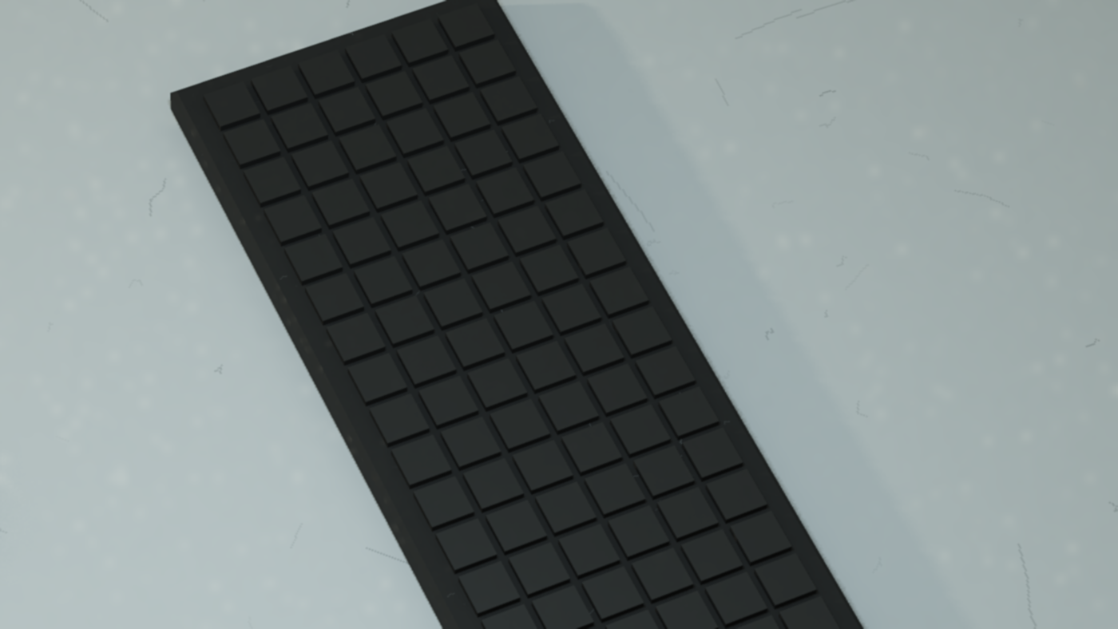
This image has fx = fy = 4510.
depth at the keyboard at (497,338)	161cm
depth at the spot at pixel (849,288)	165cm
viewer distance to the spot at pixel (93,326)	162cm
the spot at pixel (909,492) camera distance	160cm
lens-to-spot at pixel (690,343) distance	161cm
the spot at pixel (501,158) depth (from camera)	165cm
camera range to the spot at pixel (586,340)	161cm
